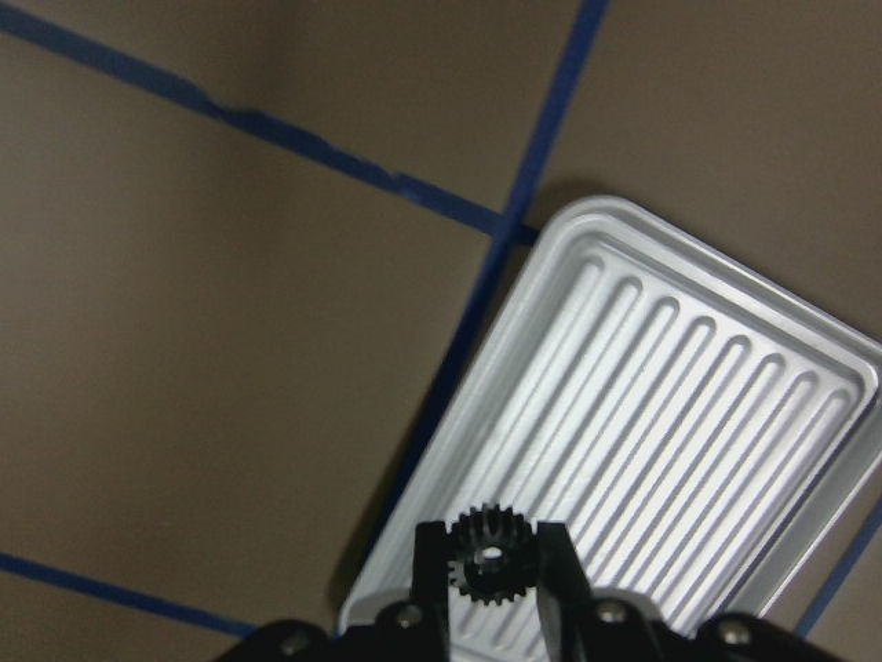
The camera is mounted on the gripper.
width of the small dark toothed bearing gear at (494, 544) in scene (cm) ... 1.8
depth reading for the small dark toothed bearing gear at (494, 544) (cm) ... 14.5
